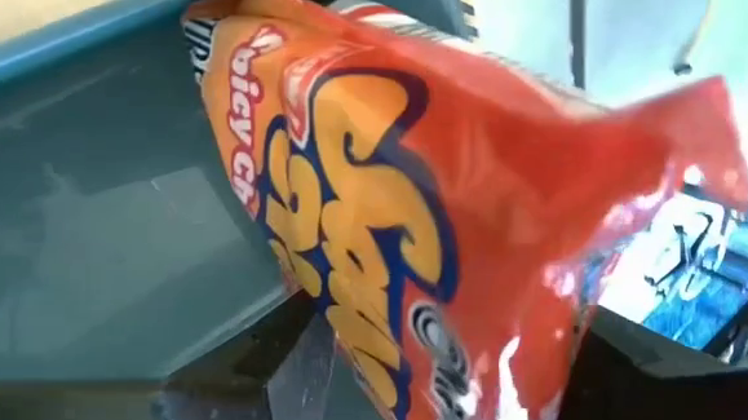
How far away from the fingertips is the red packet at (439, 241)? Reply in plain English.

Distance from the claw tips to the red packet at (439, 241) is estimated at 48 millimeters.

